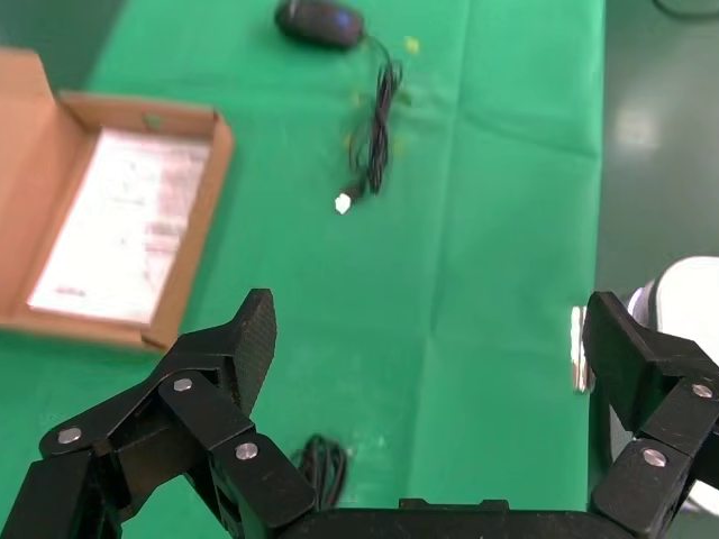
Distance of the black mouse from the lens?
=> 563 millimeters.
